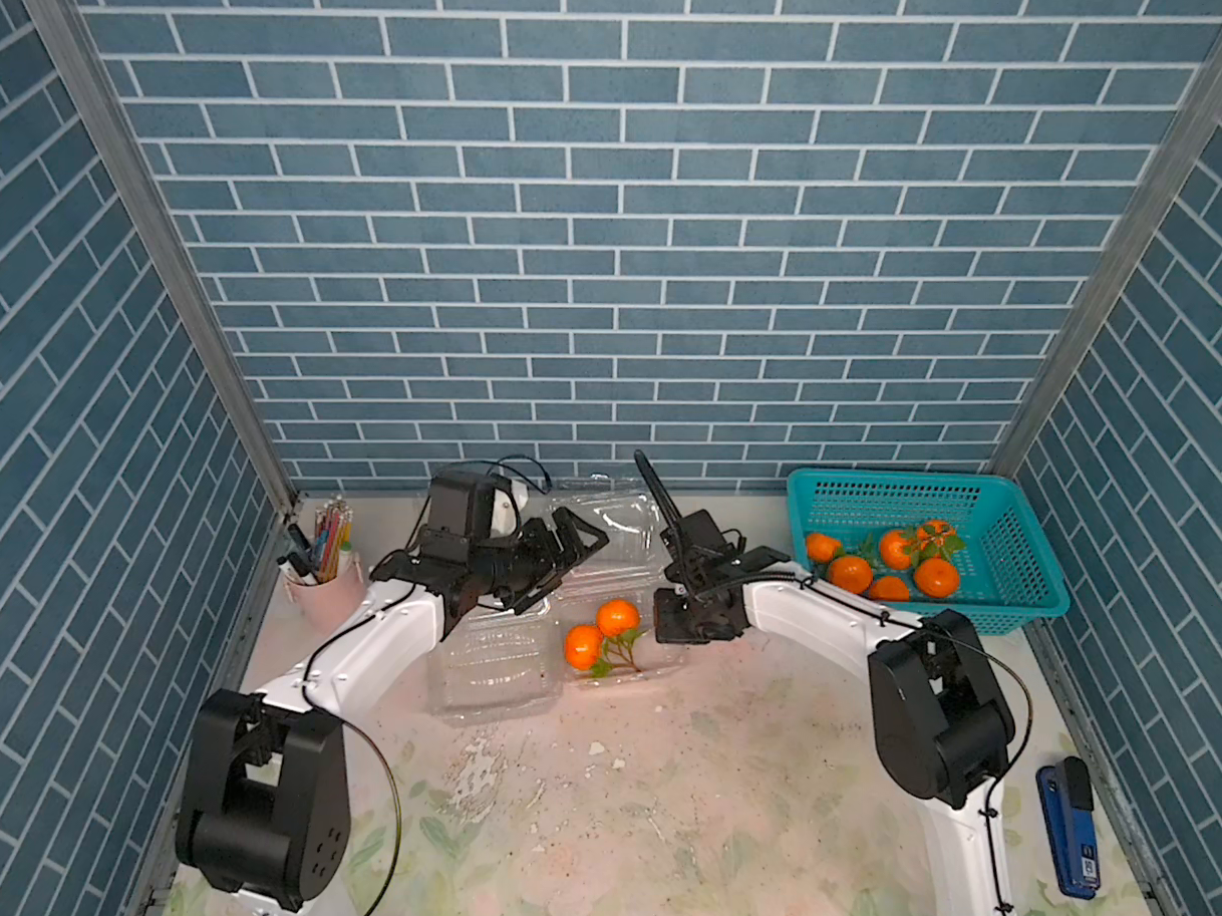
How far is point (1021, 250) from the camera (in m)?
0.949
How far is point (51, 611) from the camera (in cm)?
74.4
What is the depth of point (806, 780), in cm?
92.5
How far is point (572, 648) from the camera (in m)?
0.981
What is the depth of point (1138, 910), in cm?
82.8
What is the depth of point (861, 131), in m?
0.839
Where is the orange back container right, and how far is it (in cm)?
(935, 577), 107.6 cm
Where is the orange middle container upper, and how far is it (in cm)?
(894, 544), 109.8 cm
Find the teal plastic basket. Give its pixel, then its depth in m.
(1007, 581), 1.084 m
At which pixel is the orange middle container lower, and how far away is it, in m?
(937, 530), 1.103 m
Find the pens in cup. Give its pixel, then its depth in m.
(314, 559), 1.003 m
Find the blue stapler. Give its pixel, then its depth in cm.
(1065, 786), 87.5 cm
